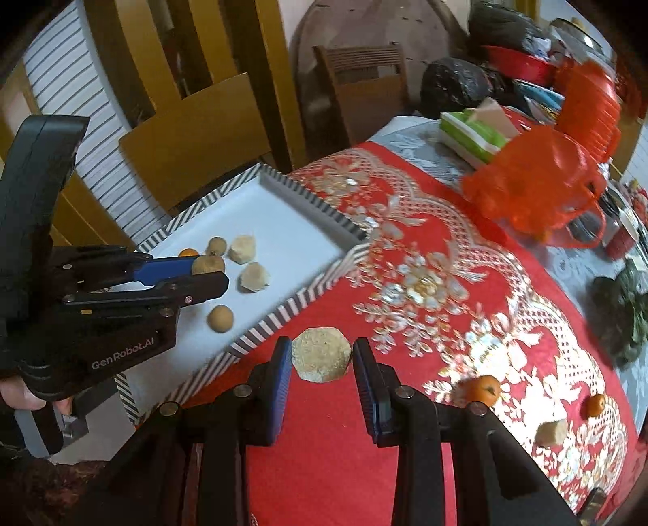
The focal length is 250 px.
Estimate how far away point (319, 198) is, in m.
0.29
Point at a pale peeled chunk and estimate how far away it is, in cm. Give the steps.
Location: (321, 355)
Edge pixels: (321, 327), (321, 383)
Size in pixels = 383 - 327 = 56 px
Physical size: about 2.8 cm
Depth = focal length * physical size / size in pixels = 250 * 2.8 / 56 = 12.5 cm
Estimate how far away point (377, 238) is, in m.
0.30
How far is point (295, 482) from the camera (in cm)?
17.0
